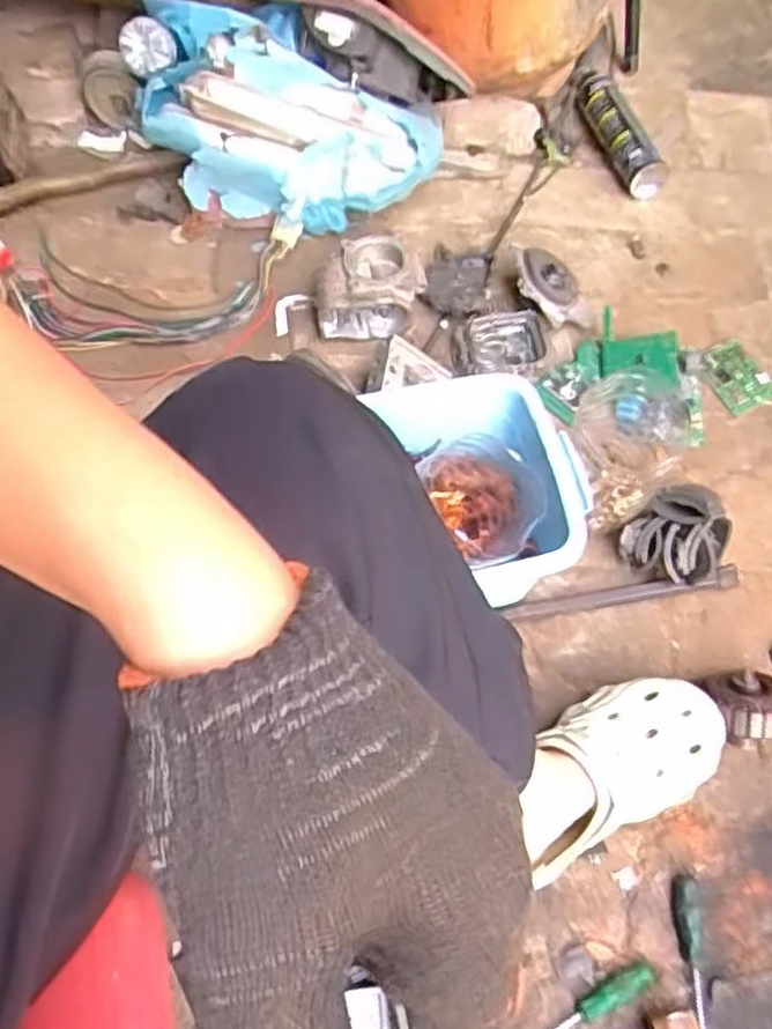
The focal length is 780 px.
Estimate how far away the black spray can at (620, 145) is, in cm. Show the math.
Edge pixels: (584, 78), (655, 194)
Physical size ≈ 17.7 cm
Apparent size = √((655 - 584)² + (194 - 78)²) = 136 px
Depth = focal length · physical size / apparent size = 780 · 17.7 / 136 = 101.5 cm
